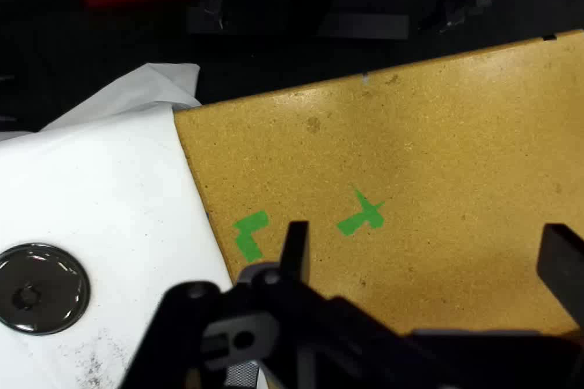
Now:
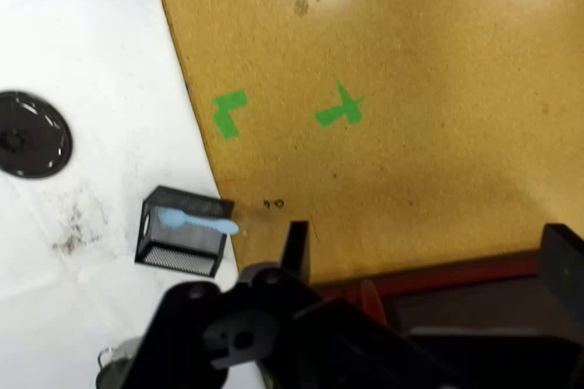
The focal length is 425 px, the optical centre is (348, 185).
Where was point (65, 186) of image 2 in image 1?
[82, 336]
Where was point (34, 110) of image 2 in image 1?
[48, 259]
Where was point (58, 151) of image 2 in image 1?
[76, 299]
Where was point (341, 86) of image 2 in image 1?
[360, 193]
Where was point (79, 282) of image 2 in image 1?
out of view
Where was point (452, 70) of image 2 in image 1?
[464, 165]
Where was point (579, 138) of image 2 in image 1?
out of view
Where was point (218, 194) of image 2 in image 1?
hidden
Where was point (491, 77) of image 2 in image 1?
[501, 165]
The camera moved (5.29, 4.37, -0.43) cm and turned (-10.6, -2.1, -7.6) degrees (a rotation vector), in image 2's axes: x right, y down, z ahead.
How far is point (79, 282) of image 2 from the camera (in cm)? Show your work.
Same point in image 1: out of view, so can't triangulate
Estimated depth ~ 65.8 cm
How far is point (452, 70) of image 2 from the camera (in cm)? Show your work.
Same point in image 1: (464, 165)
Lens distortion: small
With the camera's turn undone = (464, 165) rotated by (10.6, 2.1, 7.6) degrees = (491, 101)
Parallax in x = 491 - 452 = 39 px
Pixels from centre = 491 - 348 = 143 px
Depth = (focal length * move right - pixels from centre * move ahead) / parallax = (425 * 5.29 - 143 * (-0.43)) / 39 = (2248.25 - (-61.49)) / 39 = 2309.74 / 39 = 59.2 cm
